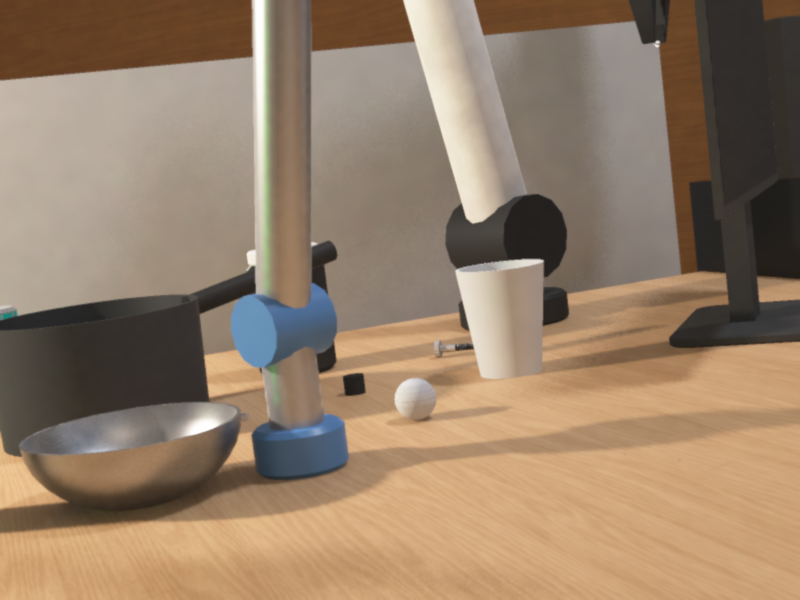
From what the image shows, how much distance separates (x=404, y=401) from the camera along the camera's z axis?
1.09 metres

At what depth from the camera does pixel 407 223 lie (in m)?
1.85

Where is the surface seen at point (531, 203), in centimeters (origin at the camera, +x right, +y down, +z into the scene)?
(15.8, -11.6, 155.9)

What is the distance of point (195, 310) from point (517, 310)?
30.4 cm

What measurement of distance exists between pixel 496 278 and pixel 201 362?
0.29 meters

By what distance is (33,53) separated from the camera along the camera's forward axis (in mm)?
4751

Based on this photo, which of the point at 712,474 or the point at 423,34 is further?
the point at 423,34

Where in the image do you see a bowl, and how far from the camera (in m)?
(134, 466), 0.877 m

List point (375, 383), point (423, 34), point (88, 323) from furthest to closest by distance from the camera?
1. point (423, 34)
2. point (375, 383)
3. point (88, 323)

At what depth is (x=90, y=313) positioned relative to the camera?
131.3 centimetres

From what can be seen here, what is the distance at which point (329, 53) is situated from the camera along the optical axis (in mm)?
1794

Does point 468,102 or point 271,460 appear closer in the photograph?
point 271,460

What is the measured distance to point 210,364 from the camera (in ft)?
5.20

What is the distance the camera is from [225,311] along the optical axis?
1768 mm

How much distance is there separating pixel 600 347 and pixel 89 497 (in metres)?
0.64

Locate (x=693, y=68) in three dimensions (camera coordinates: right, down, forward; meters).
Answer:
(0.872, -0.688, 3.855)

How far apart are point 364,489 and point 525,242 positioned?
0.71 m

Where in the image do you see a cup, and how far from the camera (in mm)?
[505,316], 1236 mm

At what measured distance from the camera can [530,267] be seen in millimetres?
1235
